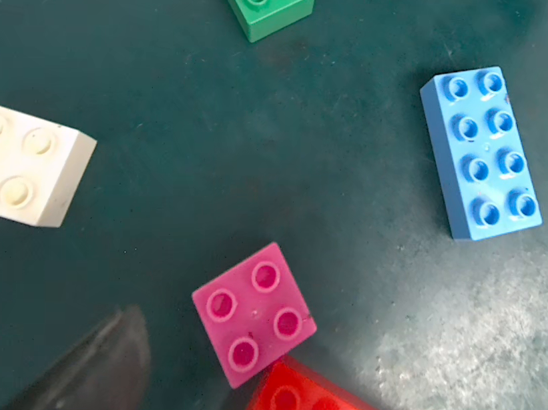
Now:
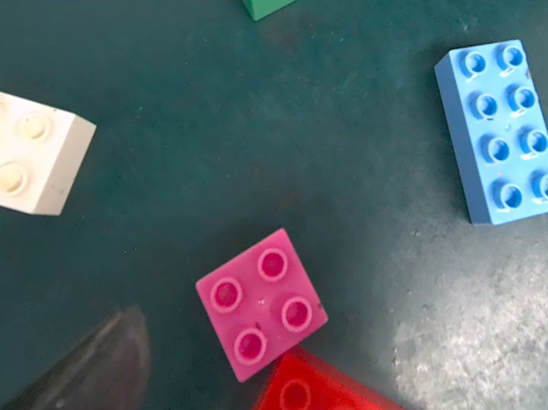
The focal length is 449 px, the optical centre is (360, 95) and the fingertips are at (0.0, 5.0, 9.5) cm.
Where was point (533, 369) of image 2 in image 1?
[508, 377]
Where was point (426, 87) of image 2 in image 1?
[412, 109]
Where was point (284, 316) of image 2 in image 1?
[276, 325]
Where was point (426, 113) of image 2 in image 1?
[412, 133]
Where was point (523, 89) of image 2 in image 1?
[502, 113]
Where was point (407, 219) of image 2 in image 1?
[392, 233]
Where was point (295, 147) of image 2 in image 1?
[287, 164]
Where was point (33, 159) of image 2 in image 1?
[38, 173]
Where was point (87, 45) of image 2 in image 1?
[89, 63]
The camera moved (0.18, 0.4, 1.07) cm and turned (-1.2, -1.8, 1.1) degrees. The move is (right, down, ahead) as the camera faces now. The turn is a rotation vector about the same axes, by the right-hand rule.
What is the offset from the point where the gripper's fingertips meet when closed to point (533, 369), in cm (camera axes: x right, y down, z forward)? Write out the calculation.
Same point in image 1: (508, 377)
Lens distortion: small
With the camera's turn undone = (508, 377) rotated by (1.2, 1.8, -1.1) degrees = (527, 364)
Disparity in x = 527 - 533 = -6 px, too small to triangulate
Depth: about 16.4 cm
Right of the camera: about 6.3 cm
Down from the camera: about 9.4 cm
Offset = (right, down, depth) - fingertips = (6.3, 9.4, 16.4) - (0.0, 5.0, 9.5) = (6.3, 4.4, 6.9) cm
Between the fingers? no
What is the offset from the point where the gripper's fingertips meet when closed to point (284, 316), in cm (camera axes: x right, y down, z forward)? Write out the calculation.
Same point in image 1: (276, 325)
Lens distortion: small, but non-square pixels can throw off triangulation
Depth: about 13.7 cm
Right of the camera: about -2.3 cm
Down from the camera: about 6.3 cm
Offset = (right, down, depth) - fingertips = (-2.3, 6.3, 13.7) - (0.0, 5.0, 9.5) = (-2.3, 1.3, 4.2) cm
Between the fingers? no
